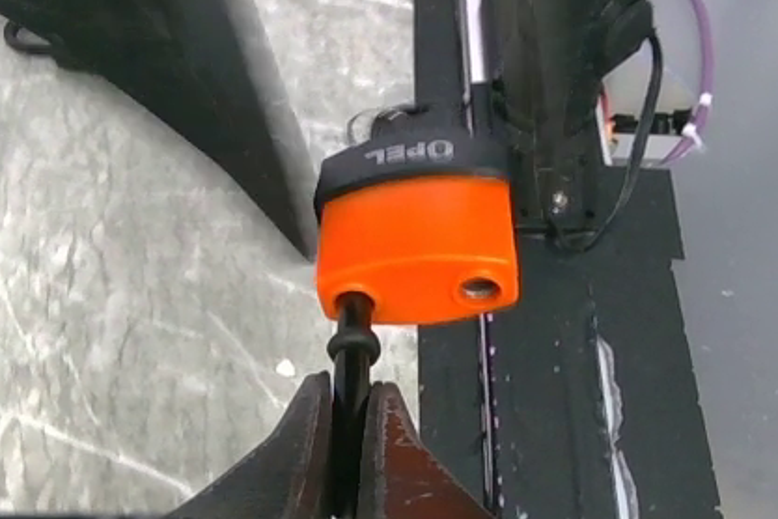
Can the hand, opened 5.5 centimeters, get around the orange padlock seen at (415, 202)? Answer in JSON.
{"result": true}

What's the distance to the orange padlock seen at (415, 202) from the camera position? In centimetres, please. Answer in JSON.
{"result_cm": 15.1}

